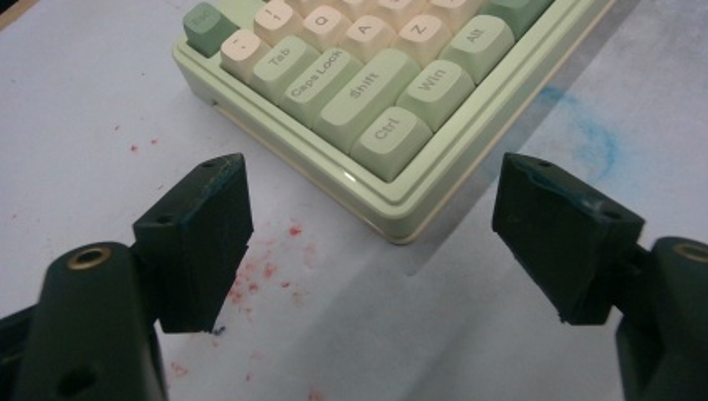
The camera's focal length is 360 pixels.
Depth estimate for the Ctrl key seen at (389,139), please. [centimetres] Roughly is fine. Approx. 11 centimetres.
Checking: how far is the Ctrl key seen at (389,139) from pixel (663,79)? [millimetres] Approx. 104 millimetres.
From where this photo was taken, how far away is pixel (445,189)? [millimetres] Approx. 122 millimetres.
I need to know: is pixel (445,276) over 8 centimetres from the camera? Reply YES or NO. YES.
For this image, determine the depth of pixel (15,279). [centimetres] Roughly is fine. Approx. 17 centimetres.
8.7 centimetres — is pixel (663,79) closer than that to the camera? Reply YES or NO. NO.
